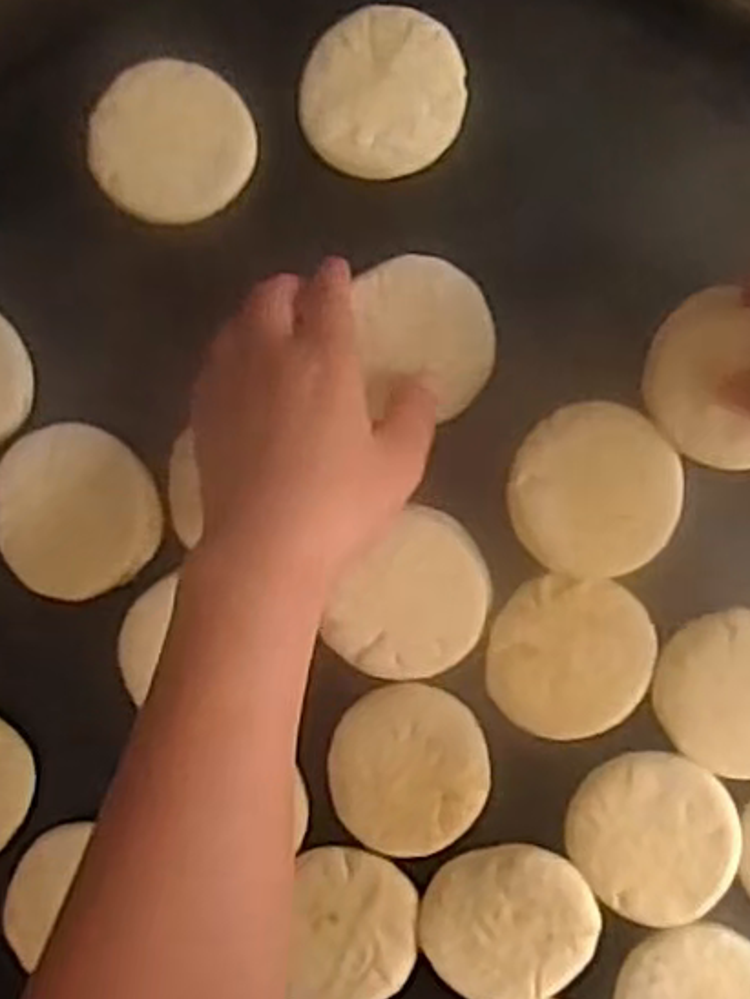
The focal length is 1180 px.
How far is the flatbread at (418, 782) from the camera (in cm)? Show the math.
Edges: (408, 683), (408, 859)
Actual span ≈ 7.5 cm
Apparent span = 859 - 683 = 176 px
Distance = focal length × actual span / apparent span = 1180 × 7.5 / 176 = 50.3 cm
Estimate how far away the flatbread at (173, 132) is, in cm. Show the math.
Edges: (87, 143), (258, 143)
Actual span ≈ 7.4 cm
Apparent span = 258 - 87 = 171 px
Distance = focal length × actual span / apparent span = 1180 × 7.4 / 171 = 51.1 cm
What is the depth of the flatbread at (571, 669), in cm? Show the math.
Edges: (483, 659), (656, 659)
Actual span ≈ 7.2 cm
Apparent span = 656 - 483 = 173 px
Distance = focal length × actual span / apparent span = 1180 × 7.2 / 173 = 49.1 cm
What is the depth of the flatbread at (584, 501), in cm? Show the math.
Edges: (594, 401), (594, 581)
Actual span ≈ 7.4 cm
Apparent span = 581 - 401 = 180 px
Distance = focal length × actual span / apparent span = 1180 × 7.4 / 180 = 48.5 cm
